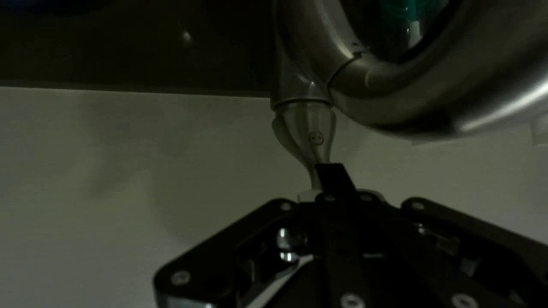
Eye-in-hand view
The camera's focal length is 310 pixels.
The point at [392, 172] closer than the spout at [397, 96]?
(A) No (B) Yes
A
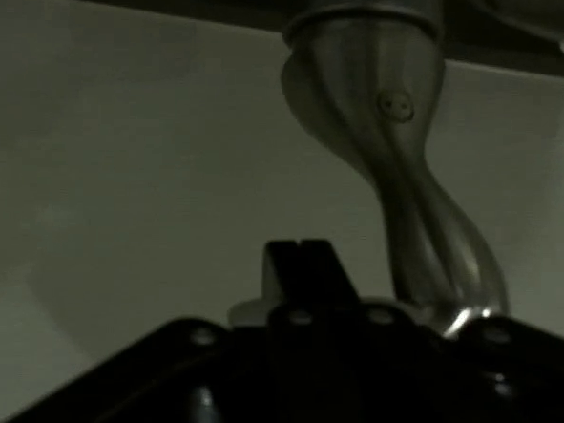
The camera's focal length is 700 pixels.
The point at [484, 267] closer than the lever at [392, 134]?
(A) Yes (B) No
A
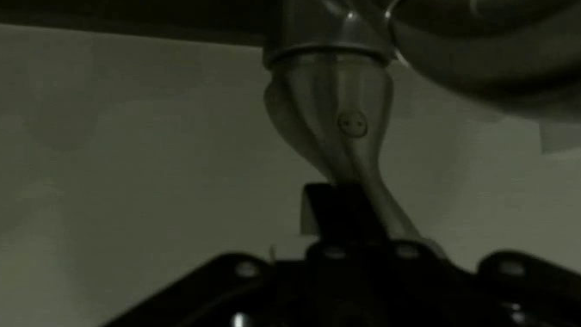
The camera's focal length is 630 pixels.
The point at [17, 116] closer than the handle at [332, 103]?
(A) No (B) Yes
A
